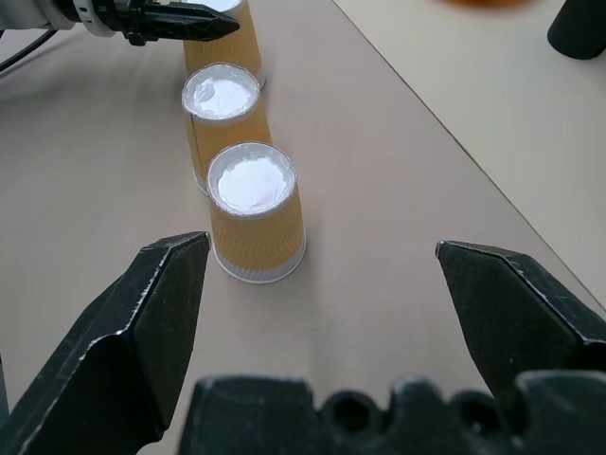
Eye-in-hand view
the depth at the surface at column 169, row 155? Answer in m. The camera is 0.328 m from the surface at column 169, row 155.
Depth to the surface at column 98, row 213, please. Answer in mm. About 299 mm.
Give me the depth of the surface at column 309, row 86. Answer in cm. Looks like 37.6 cm.
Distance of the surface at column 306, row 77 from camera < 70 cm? yes
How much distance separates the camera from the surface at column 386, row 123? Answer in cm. That's 35.5 cm.
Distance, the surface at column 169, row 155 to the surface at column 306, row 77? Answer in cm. Looks like 16.1 cm.
